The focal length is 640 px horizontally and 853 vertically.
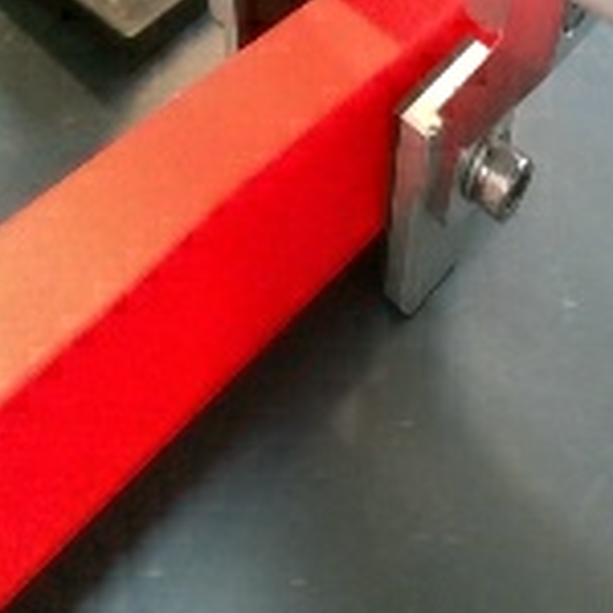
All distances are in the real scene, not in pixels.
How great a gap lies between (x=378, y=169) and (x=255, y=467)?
2.00 inches

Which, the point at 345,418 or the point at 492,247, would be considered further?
the point at 492,247

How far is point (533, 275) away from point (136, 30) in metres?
0.11

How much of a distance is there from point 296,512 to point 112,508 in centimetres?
3.4

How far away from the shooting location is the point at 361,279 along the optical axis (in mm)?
141

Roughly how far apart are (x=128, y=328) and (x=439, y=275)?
69 mm

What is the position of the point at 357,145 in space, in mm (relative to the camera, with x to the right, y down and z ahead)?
(10, -23, 123)

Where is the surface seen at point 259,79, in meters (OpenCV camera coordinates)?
(-0.009, -0.032, 0.121)

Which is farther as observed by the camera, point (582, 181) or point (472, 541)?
point (582, 181)

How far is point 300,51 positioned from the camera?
12.6 centimetres

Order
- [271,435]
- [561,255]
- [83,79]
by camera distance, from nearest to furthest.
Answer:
[271,435] < [561,255] < [83,79]

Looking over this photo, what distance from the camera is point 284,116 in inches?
4.58

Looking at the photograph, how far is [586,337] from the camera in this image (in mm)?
135

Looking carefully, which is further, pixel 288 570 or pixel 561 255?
pixel 561 255

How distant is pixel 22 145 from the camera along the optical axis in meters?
0.16

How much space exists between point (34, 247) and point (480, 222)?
0.317 ft

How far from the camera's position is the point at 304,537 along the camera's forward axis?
115mm

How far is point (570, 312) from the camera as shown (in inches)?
5.43

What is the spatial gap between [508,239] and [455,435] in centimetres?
4.2

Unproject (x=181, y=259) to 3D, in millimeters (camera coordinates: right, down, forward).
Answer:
(-20, -6, 104)

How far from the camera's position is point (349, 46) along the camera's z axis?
0.414 ft

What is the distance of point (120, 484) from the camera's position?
0.365 ft

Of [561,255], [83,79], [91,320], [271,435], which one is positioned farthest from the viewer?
[83,79]
